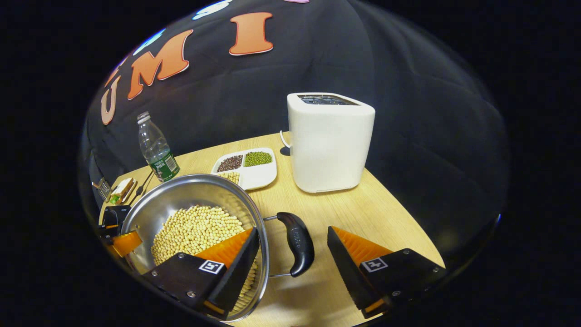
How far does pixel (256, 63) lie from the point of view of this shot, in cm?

36.8 cm

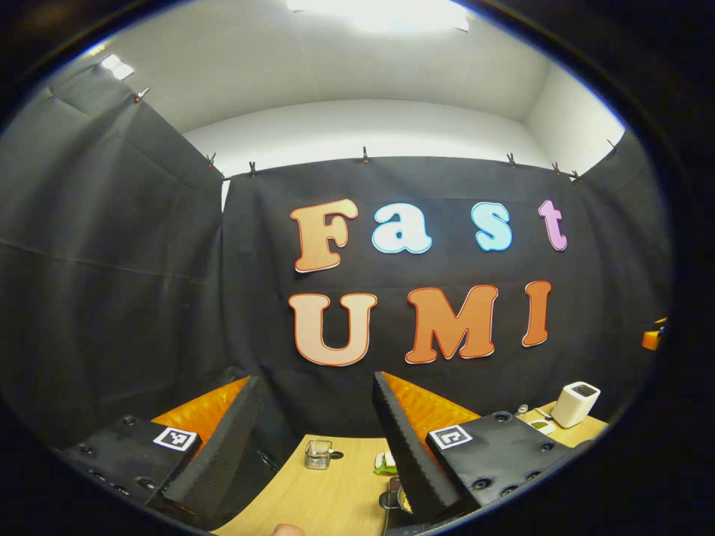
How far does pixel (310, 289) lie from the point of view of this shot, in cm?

86.6 cm

